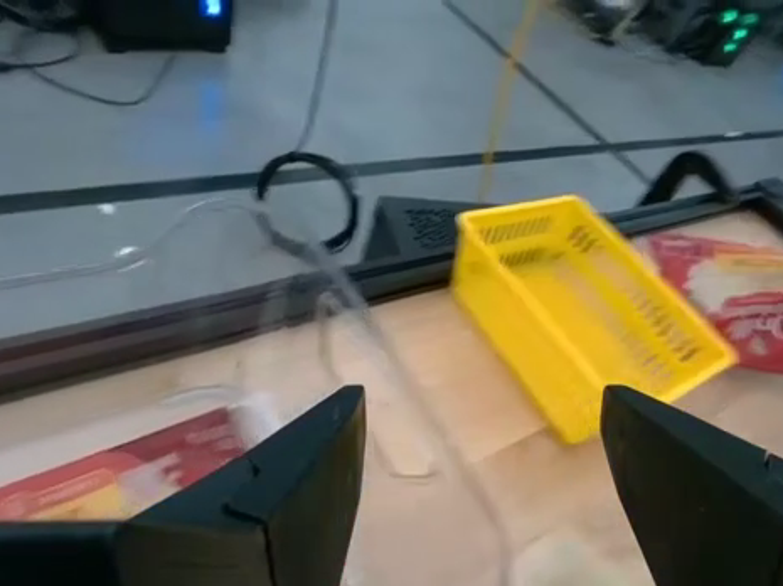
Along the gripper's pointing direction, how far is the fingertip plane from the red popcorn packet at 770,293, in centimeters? about 28 centimeters
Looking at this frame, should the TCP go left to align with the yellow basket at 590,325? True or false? false
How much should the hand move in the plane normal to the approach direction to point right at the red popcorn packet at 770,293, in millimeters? right by 236 millimeters, down by 69 millimeters
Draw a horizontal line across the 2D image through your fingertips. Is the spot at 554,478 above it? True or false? false
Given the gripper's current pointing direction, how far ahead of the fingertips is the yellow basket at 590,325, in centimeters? about 26 centimeters
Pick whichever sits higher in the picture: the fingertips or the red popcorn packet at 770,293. the red popcorn packet at 770,293
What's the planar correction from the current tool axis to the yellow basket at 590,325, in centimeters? right by 10 centimeters, down by 8 centimeters
